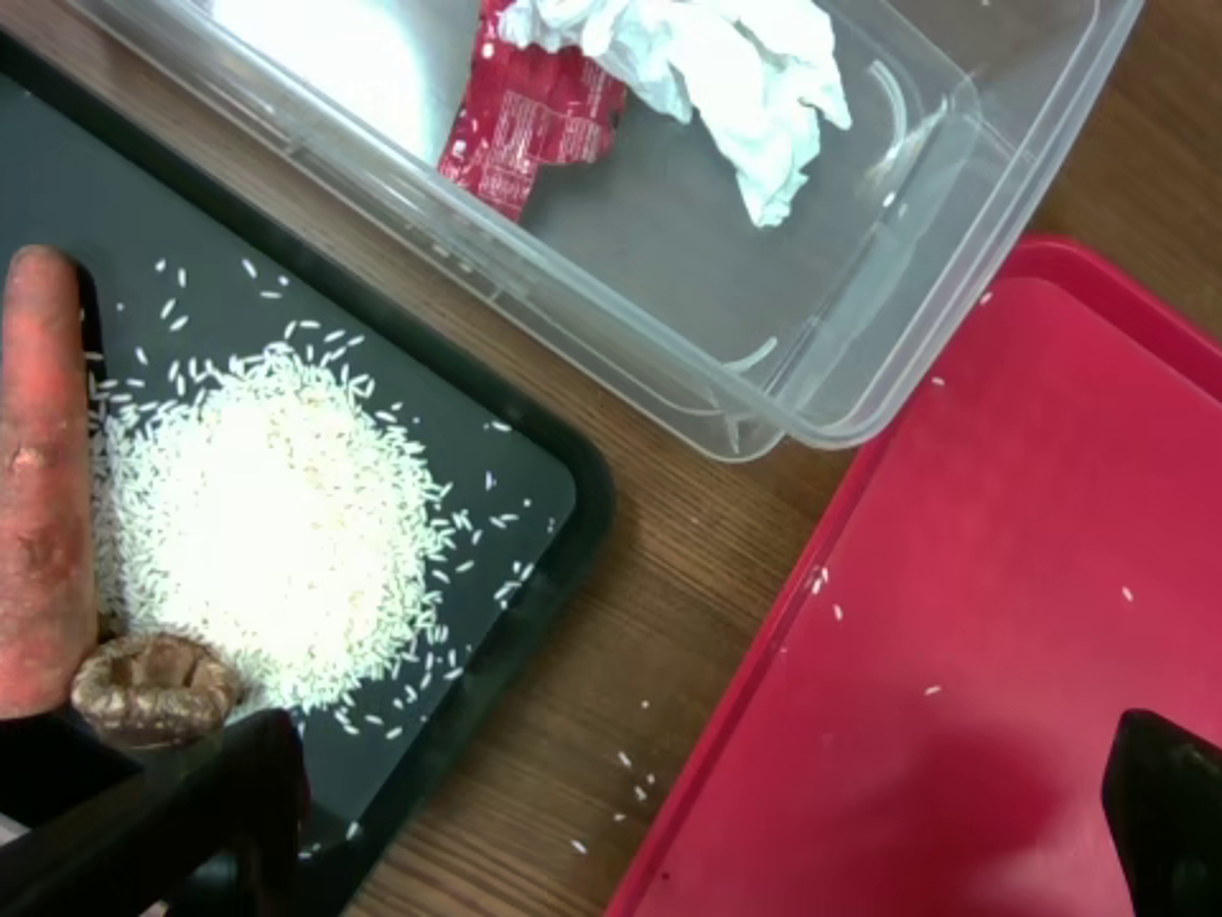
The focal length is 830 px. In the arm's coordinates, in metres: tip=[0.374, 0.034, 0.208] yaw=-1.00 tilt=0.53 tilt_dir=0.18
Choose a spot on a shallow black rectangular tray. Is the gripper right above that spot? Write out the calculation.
Shallow black rectangular tray: pixel (29, 166)
Spot straight below the gripper: (585, 568)
Error right in the picture: about -0.183 m
Error up in the picture: about 0.134 m
Picture right, in the arm's axes = (cos(yaw), sin(yaw)) = (cos(-1.00), sin(-1.00)) = (0.540, -0.841)
Picture up, in the arm's axes = (-sin(yaw), cos(yaw)) = (0.841, 0.540)
Move = error right * picture right + error up * picture up = -0.183 * (0.540, -0.841) + 0.134 * (0.841, 0.540) = (0.014, 0.226) m
Target = tip + move = (0.374, 0.034) + (0.014, 0.226) = (0.388, 0.260) m
Distance to move = sqrt(0.014^2 + 0.226^2) = 0.226 m
Lined up (within 0.02 m)? 0.226 >= 0.02, so no
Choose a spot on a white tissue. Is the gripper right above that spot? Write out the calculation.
White tissue: pixel (729, 59)
Spot straight below the gripper: (585, 568)
Error right in the picture: about 0.047 m
Error up in the picture: about 0.181 m
Picture right, in the arm's axes = (cos(yaw), sin(yaw)) = (cos(-1.00), sin(-1.00)) = (0.540, -0.841)
Picture up, in the arm's axes = (-sin(yaw), cos(yaw)) = (0.841, 0.540)
Move = error right * picture right + error up * picture up = 0.047 * (0.540, -0.841) + 0.181 * (0.841, 0.540) = (0.178, 0.058) m
Target = tip + move = (0.374, 0.034) + (0.178, 0.058) = (0.552, 0.092) m
Distance to move = sqrt(0.178^2 + 0.058^2) = 0.187 m
Lined up (within 0.02 m)? 0.187 >= 0.02, so no
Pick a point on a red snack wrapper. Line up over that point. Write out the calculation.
Red snack wrapper: pixel (543, 103)
Spot straight below the gripper: (585, 568)
Error right in the picture: about -0.017 m
Error up in the picture: about 0.162 m
Picture right, in the arm's axes = (cos(yaw), sin(yaw)) = (cos(-1.00), sin(-1.00)) = (0.540, -0.841)
Picture up, in the arm's axes = (-sin(yaw), cos(yaw)) = (0.841, 0.540)
Move = error right * picture right + error up * picture up = -0.017 * (0.540, -0.841) + 0.162 * (0.841, 0.540) = (0.127, 0.102) m
Target = tip + move = (0.374, 0.034) + (0.127, 0.102) = (0.501, 0.136) m
Distance to move = sqrt(0.127^2 + 0.102^2) = 0.163 m
Already lined up (within 0.02 m)? 0.163 >= 0.02, so no
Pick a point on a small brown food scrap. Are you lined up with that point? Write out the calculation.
Small brown food scrap: pixel (154, 689)
Spot straight below the gripper: (585, 568)
Error right in the picture: about -0.133 m
Error up in the picture: about -0.033 m
Picture right, in the arm's axes = (cos(yaw), sin(yaw)) = (cos(-1.00), sin(-1.00)) = (0.540, -0.841)
Picture up, in the arm's axes = (-sin(yaw), cos(yaw)) = (0.841, 0.540)
Move = error right * picture right + error up * picture up = -0.133 * (0.540, -0.841) + (-0.033) * (0.841, 0.540) = (-0.100, 0.094) m
Target = tip + move = (0.374, 0.034) + (-0.100, 0.094) = (0.274, 0.128) m
Distance to move = sqrt((-0.100)^2 + 0.094^2) = 0.137 m
Lined up (within 0.02 m)? 0.137 >= 0.02, so no
